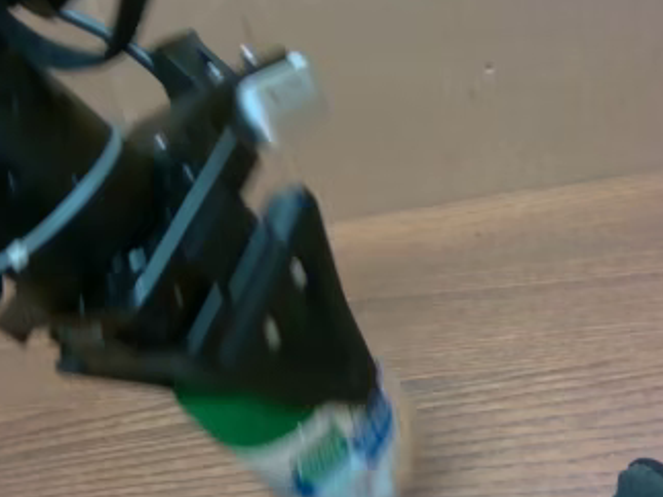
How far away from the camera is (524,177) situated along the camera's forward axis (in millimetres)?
608

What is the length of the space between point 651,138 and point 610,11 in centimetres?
11.5

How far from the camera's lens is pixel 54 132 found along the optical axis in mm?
175

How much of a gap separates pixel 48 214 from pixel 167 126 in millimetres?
53

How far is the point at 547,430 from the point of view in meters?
0.35

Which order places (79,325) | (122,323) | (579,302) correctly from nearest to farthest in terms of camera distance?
(122,323)
(79,325)
(579,302)

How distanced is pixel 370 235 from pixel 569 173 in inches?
7.25

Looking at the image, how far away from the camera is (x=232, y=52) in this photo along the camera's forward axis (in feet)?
1.94

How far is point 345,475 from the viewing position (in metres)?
0.23

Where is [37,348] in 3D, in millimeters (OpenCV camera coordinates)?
(-253, 86, 559)

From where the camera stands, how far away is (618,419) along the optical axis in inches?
13.43

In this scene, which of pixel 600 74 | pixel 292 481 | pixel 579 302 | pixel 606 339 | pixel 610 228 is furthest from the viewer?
pixel 600 74

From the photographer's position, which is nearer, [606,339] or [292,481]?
[292,481]

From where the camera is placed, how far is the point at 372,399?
24.0 centimetres

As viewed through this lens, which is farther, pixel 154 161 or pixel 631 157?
pixel 631 157

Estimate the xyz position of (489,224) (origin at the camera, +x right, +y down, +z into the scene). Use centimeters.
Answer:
(13.1, -2.0, 56.5)

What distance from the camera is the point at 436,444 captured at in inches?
13.96

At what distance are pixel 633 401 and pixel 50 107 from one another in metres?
0.31

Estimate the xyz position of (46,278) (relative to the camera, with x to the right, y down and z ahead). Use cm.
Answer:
(-7.9, 0.8, 18.1)

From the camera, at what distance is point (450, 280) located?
50.1 centimetres

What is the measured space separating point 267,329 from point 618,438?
22.2cm

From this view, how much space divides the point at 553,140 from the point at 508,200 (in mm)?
63

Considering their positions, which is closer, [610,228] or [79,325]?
[79,325]
